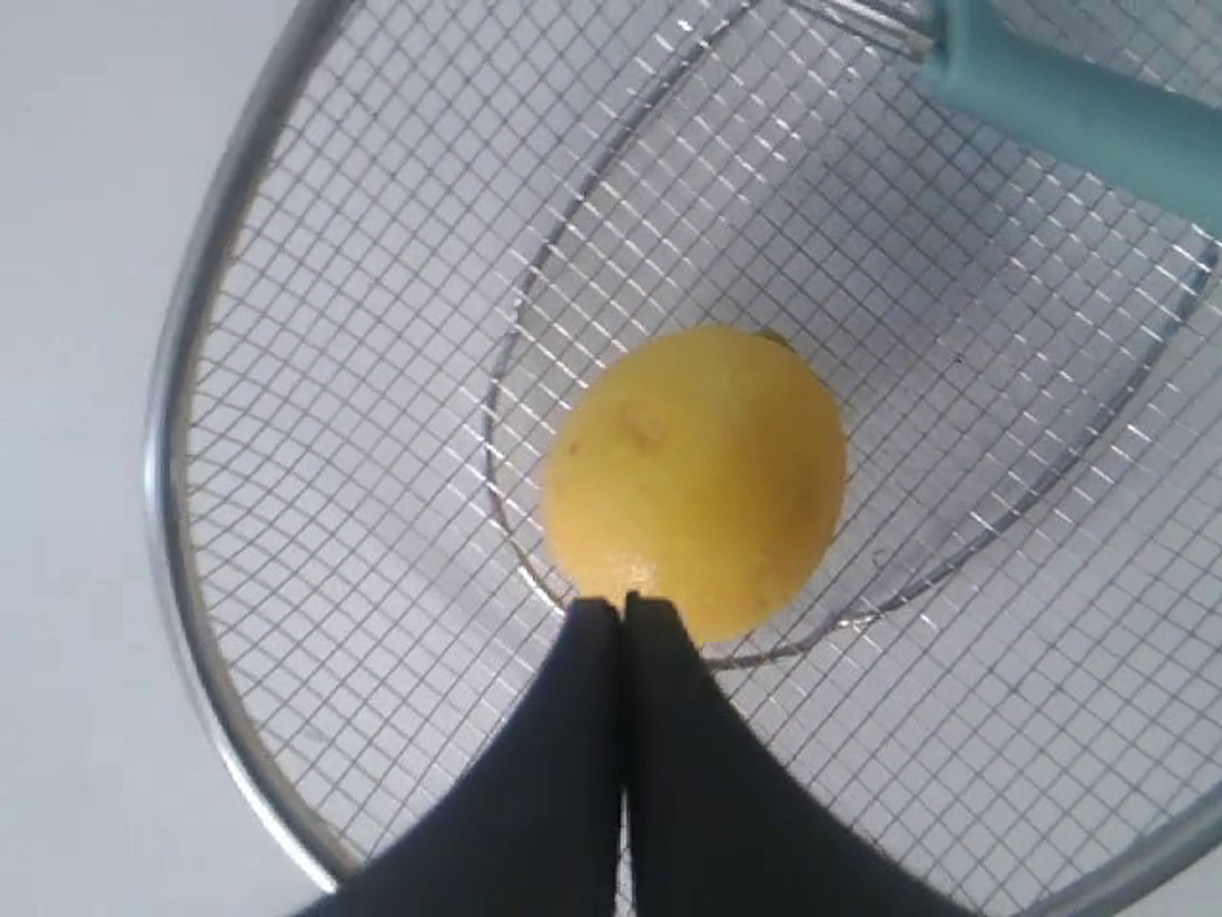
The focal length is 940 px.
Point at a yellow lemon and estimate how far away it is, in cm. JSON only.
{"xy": [697, 480], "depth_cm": 16.1}
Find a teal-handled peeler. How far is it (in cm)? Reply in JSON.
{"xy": [1089, 106], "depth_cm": 18.4}
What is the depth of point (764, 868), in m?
0.06
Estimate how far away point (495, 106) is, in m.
0.20
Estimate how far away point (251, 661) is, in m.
0.23
